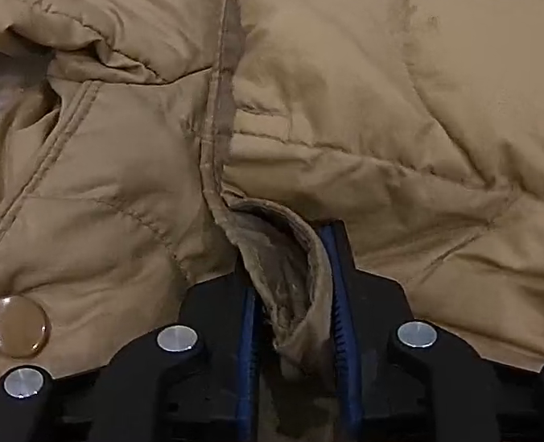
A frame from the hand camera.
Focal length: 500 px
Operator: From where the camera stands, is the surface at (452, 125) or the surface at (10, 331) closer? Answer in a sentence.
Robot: That's the surface at (10, 331).
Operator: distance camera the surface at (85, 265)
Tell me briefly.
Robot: Depth: 9.7 centimetres.
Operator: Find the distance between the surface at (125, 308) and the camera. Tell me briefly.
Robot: 9.6 centimetres from the camera.
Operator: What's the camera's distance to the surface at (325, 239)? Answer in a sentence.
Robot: I'd say 10.6 centimetres.
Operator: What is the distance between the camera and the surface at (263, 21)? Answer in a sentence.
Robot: The surface at (263, 21) sits about 10.5 centimetres away.
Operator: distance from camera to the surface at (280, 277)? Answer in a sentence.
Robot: The depth is 10.3 centimetres.
